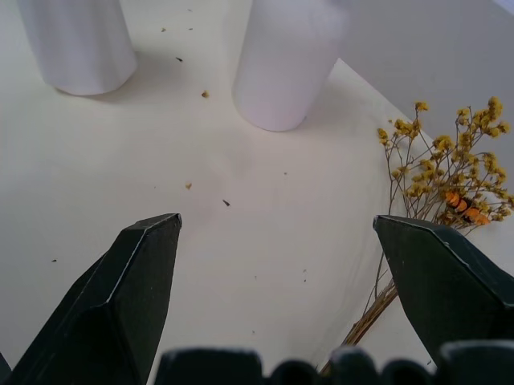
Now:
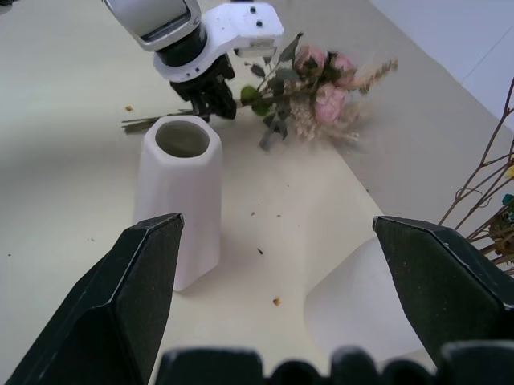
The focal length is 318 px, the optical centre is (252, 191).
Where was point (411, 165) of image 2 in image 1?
out of view
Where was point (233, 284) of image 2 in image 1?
[169, 92]
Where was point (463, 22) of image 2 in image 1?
out of view
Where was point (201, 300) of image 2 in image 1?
[141, 108]
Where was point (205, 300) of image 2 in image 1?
[144, 107]
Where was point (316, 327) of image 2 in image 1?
[255, 102]
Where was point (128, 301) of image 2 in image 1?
on the gripper
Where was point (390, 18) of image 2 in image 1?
out of view
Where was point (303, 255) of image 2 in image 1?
[233, 65]
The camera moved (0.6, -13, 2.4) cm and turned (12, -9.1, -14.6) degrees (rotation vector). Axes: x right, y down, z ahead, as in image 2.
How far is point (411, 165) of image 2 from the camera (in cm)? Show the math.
In image 1: out of view, so can't triangulate
Depth by eye: about 50.3 cm
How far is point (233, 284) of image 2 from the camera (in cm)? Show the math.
In image 1: (169, 92)
Lens distortion: small
Without the rotation = (169, 92) rotated by (-12, 9.1, 14.6) degrees = (241, 152)
Disparity in y = 152 - 284 = -132 px
Pixels from centre = 152 - 191 = -39 px
Depth = (focal length * move down - pixels from centre * move ahead) / disparity = (318 * (-13) - (-39) * 2.4) / (-132) = (-4134 - (-93.6)) / (-132) = -4040.4 / (-132) = 30.6 cm
